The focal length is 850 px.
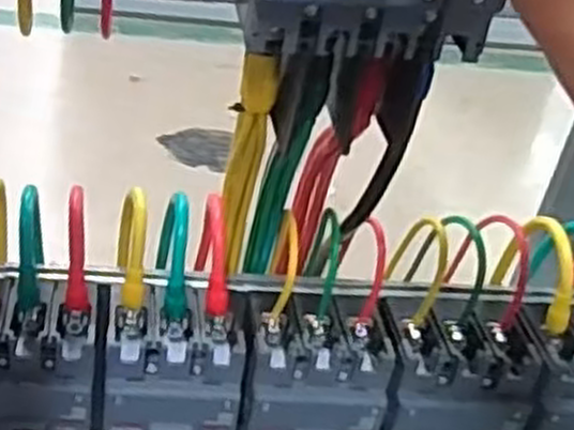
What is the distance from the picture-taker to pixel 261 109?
40.7 cm

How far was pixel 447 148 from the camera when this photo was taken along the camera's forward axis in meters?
0.78

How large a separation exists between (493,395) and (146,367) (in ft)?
0.63

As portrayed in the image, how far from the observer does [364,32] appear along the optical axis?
1.218 feet

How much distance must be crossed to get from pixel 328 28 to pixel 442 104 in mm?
420

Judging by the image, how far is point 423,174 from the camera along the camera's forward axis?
2.604 ft

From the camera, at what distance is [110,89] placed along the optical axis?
2.26m

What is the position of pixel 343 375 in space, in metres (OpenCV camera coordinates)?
(0.030, 0.090, 0.483)

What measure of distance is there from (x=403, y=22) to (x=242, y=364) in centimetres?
20.3

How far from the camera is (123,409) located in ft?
1.50

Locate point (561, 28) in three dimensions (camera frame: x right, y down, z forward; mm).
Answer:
(77, -53, 264)

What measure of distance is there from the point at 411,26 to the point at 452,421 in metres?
0.23

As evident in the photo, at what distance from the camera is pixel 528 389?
49.6 centimetres

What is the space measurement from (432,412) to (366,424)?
1.43 inches

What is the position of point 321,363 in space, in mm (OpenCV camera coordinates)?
(19, 83, 484)

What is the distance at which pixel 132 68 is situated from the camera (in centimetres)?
229.5

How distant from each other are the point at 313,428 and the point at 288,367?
38 mm

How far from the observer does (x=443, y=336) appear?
50.3 cm
